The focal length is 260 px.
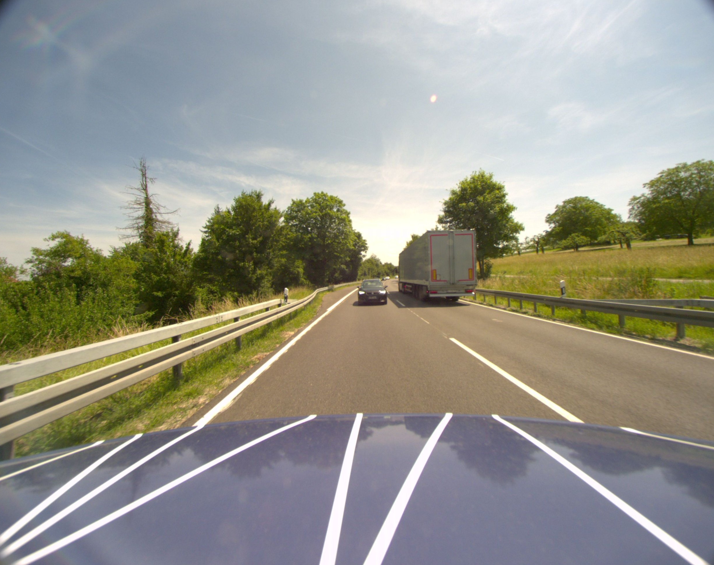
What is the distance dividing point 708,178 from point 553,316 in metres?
52.2

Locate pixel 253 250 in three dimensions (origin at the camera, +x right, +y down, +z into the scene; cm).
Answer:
(-658, -206, 1693)

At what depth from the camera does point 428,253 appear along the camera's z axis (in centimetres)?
1401

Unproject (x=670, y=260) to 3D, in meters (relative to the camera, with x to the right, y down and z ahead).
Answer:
(23.96, -1.67, 19.89)

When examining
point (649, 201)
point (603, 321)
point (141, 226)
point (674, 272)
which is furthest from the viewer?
point (649, 201)

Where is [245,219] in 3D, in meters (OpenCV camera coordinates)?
(-7.01, -3.96, 16.78)

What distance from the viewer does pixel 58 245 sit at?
12.1m

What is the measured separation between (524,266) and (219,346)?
3909cm

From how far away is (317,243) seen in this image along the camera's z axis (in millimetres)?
35155

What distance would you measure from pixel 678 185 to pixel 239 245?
60794 mm

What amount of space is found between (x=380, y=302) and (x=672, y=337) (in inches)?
527

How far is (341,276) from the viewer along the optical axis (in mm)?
66765

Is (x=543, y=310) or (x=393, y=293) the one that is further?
(x=393, y=293)

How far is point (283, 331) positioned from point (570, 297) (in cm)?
1161

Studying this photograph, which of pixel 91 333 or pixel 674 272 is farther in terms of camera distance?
pixel 674 272

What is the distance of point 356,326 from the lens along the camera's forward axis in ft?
30.0

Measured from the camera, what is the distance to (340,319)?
1084 centimetres

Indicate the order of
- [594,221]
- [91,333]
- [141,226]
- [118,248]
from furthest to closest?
1. [594,221]
2. [141,226]
3. [118,248]
4. [91,333]

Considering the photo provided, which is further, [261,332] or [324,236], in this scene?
[324,236]

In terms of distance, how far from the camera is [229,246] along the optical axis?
55.7 feet

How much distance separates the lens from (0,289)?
1153cm

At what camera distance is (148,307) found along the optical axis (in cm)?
1906

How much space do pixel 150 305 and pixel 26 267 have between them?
680cm
